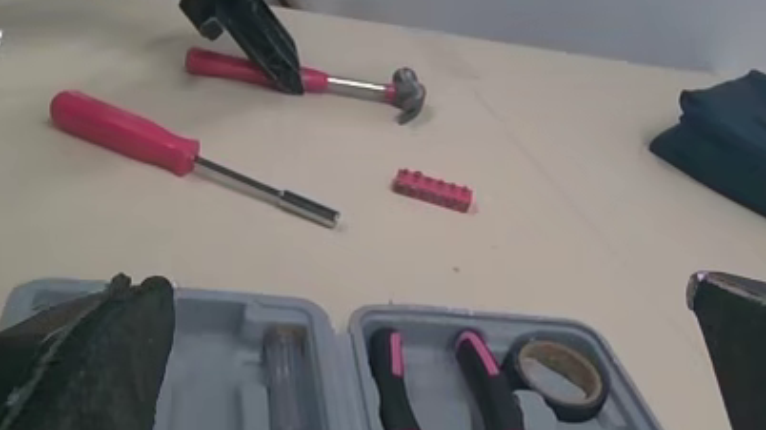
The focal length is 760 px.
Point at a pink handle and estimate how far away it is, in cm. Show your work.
Location: (82, 115)
Edge pixels: (52, 104), (194, 160)
Size in pixels = √((194 - 52)² + (160 - 104)²) = 153 px
Physical size ≈ 8.6 cm
Distance from the camera = focal length · physical size / size in pixels = 760 · 8.6 / 153 = 42.7 cm
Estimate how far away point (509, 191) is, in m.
0.491
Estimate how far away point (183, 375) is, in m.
0.269
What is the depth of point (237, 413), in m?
0.259
